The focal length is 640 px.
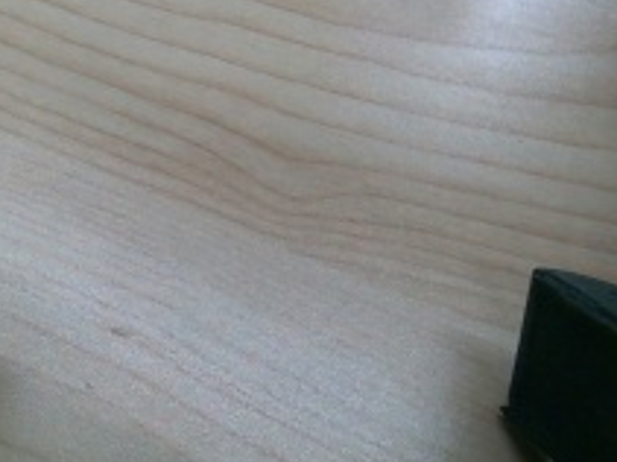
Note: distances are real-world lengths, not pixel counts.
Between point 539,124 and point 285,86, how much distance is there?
0.050m

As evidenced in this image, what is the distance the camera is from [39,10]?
0.134 metres

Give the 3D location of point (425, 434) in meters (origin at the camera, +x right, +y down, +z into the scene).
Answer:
(0.017, 0.031, 0.100)

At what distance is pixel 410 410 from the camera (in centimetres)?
10.2

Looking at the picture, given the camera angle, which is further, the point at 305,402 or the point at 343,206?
the point at 343,206

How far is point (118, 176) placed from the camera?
11.5 cm

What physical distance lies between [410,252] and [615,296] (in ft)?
0.124

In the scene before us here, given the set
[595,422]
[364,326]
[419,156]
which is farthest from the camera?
[419,156]

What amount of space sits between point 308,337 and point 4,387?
0.162 ft

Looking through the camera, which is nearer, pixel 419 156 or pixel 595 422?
pixel 595 422

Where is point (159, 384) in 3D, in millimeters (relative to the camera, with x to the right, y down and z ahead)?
(-23, 24, 96)

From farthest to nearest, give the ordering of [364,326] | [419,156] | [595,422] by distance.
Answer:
[419,156]
[364,326]
[595,422]

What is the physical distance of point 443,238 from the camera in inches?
4.68

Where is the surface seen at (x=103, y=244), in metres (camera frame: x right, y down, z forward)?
(-0.036, 0.002, 0.107)

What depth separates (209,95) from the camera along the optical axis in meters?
0.128

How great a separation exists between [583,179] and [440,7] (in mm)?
50

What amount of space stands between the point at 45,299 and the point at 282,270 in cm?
4.1

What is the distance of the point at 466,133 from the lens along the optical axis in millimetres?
133

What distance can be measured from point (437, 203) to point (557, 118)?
0.111 ft

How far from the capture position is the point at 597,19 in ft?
0.509

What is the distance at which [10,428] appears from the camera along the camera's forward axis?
89 mm

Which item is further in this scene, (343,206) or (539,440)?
(343,206)

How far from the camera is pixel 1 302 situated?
3.88 inches
